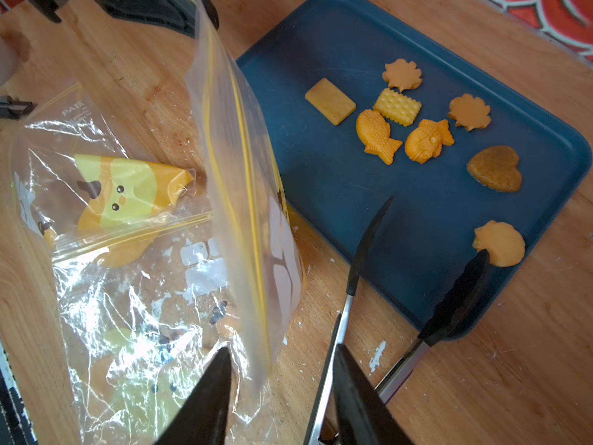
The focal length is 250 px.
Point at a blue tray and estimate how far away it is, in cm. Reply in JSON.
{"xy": [338, 39], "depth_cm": 33.8}
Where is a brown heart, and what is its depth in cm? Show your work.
Pixel: (492, 165)
Opposite edges: (494, 146), (494, 189)
Span in the image = 189 - 146 = 43 px
True span ~ 4.6 cm
Depth = focal length * true span / span in the image = 250 * 4.6 / 43 = 26.7 cm
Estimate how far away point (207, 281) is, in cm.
26.4
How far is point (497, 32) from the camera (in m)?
0.331
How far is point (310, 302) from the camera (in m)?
0.252
